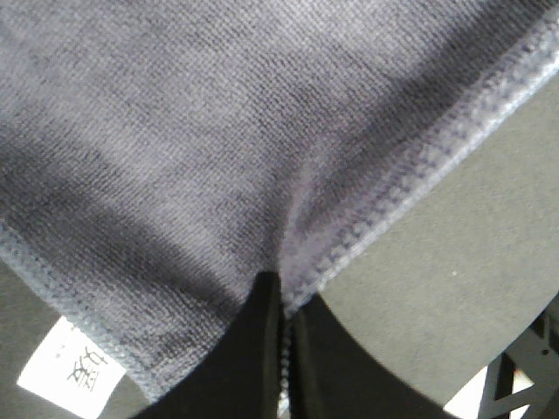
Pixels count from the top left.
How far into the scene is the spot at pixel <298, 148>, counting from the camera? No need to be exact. around 14cm
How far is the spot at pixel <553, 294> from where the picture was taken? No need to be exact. around 23cm
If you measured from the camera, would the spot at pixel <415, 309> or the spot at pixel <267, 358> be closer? the spot at pixel <267, 358>
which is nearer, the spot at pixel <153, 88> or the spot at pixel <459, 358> the spot at pixel <153, 88>
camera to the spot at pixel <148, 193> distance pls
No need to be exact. around 14cm
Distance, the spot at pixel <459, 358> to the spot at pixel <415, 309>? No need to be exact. around 5cm
